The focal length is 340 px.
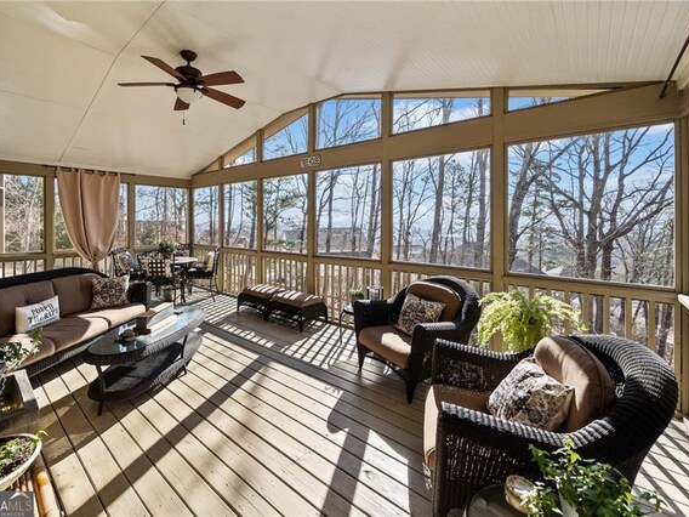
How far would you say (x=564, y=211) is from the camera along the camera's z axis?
3.36 meters

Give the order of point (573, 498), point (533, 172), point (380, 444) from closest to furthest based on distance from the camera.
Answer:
point (573, 498) < point (380, 444) < point (533, 172)

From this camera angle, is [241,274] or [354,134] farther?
[241,274]

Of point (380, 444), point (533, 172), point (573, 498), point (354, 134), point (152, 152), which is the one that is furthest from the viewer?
point (152, 152)

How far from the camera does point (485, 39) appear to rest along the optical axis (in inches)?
108

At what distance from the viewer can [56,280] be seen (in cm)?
399

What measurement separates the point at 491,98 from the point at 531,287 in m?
2.07

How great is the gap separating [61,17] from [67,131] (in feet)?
8.78

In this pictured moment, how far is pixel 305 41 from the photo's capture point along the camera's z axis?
11.4ft

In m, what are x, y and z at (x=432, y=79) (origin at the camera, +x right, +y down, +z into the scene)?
(0.99, -2.01, 3.82)

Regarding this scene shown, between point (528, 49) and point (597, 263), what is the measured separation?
200 cm

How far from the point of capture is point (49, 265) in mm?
6253

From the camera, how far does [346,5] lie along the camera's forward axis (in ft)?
8.89

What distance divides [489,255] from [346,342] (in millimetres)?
2024

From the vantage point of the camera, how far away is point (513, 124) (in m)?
3.57

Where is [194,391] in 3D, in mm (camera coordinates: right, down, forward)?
(-1363, 1208, 3093)

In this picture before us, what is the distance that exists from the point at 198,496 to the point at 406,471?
3.98 feet

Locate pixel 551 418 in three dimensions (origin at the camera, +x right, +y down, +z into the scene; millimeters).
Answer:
(956, 738, 1573)

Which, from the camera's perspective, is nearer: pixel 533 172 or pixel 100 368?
pixel 100 368

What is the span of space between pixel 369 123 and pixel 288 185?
1.92 meters

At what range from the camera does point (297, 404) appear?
9.40 feet

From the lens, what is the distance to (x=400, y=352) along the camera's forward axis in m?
2.89
